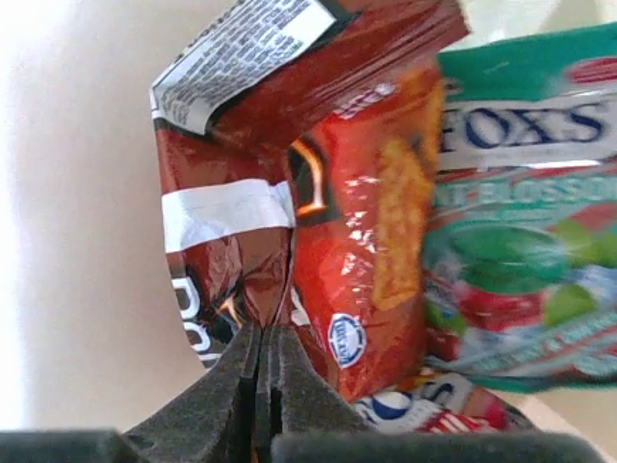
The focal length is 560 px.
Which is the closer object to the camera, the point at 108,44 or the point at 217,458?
the point at 217,458

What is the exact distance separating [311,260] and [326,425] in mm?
116

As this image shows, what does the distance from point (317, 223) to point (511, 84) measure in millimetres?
104

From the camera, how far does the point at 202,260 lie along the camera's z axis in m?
0.146

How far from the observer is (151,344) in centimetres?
20.8

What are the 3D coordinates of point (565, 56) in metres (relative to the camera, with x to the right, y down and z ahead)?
(0.097, -0.066, 0.217)

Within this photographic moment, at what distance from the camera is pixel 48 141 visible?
0.640 feet

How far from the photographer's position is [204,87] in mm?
150

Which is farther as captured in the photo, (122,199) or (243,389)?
(122,199)

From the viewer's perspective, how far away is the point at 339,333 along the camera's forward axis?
203 mm

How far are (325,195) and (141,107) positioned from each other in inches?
3.22

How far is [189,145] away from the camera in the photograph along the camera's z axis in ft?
0.493

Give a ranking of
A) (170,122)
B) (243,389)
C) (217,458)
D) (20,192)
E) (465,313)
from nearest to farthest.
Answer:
(217,458), (243,389), (170,122), (20,192), (465,313)

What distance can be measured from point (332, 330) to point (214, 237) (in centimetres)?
6.9

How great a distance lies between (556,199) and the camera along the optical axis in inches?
9.12

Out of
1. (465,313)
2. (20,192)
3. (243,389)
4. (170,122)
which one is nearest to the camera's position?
(243,389)

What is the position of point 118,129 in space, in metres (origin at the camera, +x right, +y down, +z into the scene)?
(-0.071, -0.038, 0.210)

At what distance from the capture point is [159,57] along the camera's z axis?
0.738ft

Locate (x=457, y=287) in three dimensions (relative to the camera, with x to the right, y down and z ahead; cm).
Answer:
(6.8, 2.6, 25.7)

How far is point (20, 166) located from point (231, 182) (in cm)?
8.3

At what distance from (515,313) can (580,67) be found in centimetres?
10.2

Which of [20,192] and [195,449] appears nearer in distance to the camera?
[195,449]

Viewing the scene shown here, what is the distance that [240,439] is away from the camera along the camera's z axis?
7.6cm
